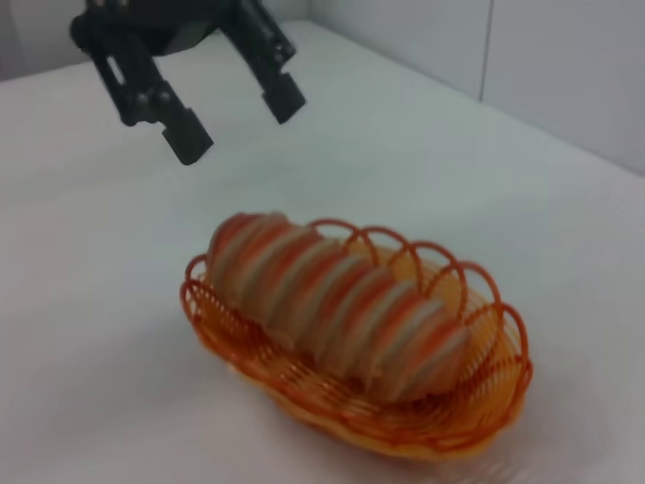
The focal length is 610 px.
Operator: Where in the image do you see the basket, and how far from the camera (in centimetres)?
Robot: (493, 404), 27.7 centimeters
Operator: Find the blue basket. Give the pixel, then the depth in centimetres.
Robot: I don't see any blue basket in this image.
Operator: The point at (389, 431) further away than the point at (553, 142)?
Robot: No
Operator: Ranking the point at (7, 365) and the point at (16, 142) by distance from the camera, which comes out farther?
Robot: The more distant is the point at (16, 142).
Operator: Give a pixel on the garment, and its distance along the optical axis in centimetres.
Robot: I can't see the garment here.
